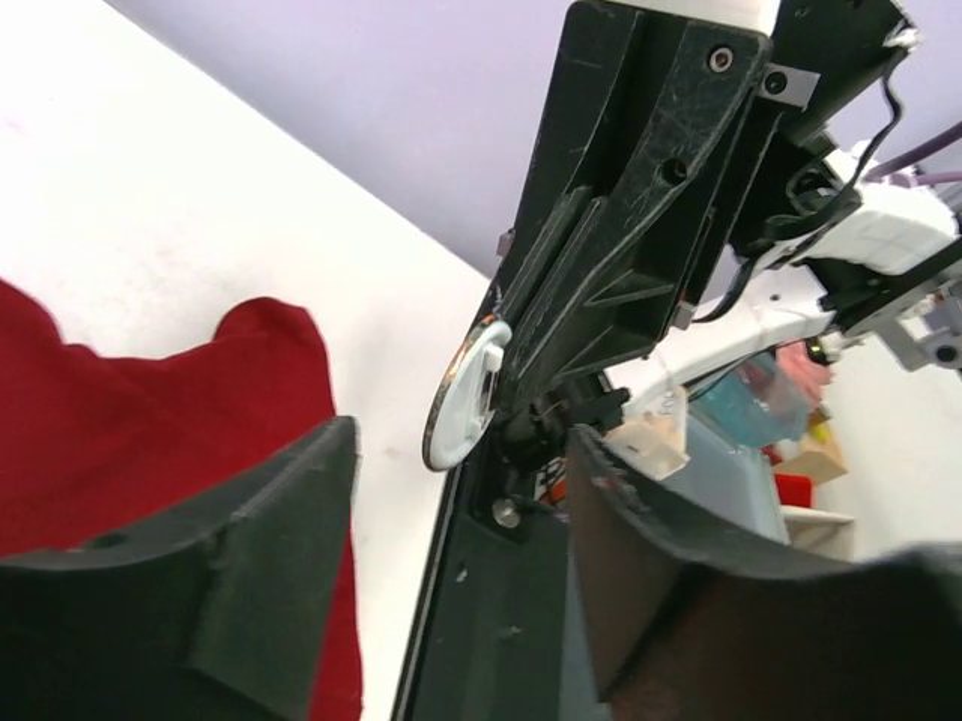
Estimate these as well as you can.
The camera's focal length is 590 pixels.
I want to know how far the cloth seen at (x=108, y=439) is from the camera. Tell me briefly. -> Around 37.8 centimeters.
Compute the lateral displacement of the cloth seen at (x=108, y=439) from the center of the fingertips. Reply in plain English. -> 23.5 centimeters left to line up with the cloth seen at (x=108, y=439).
